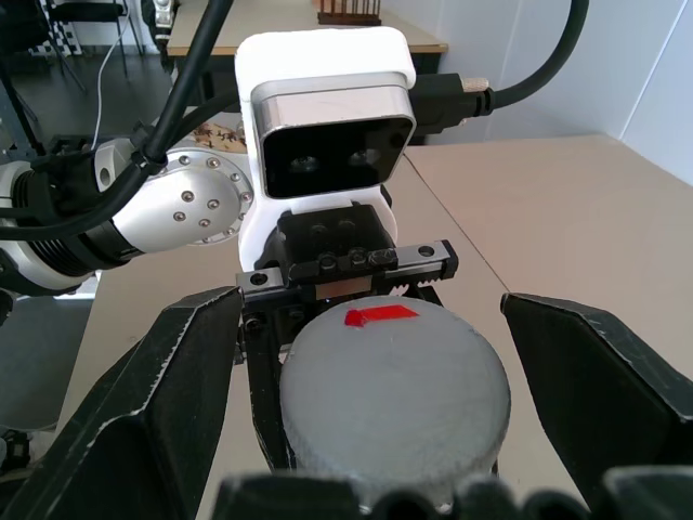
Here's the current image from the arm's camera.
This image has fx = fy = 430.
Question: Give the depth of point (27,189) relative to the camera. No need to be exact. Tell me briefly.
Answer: Relative to the camera, point (27,189) sits at a depth of 21 centimeters.

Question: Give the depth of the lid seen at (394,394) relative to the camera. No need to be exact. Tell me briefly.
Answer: Relative to the camera, the lid seen at (394,394) sits at a depth of 8 centimeters.

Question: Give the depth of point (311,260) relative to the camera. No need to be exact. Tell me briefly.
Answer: Relative to the camera, point (311,260) sits at a depth of 13 centimeters.

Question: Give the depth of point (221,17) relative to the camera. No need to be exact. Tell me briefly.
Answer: Relative to the camera, point (221,17) sits at a depth of 11 centimeters.

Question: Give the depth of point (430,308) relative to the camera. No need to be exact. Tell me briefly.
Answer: Relative to the camera, point (430,308) sits at a depth of 11 centimeters.

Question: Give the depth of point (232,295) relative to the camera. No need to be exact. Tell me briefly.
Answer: Relative to the camera, point (232,295) sits at a depth of 10 centimeters.

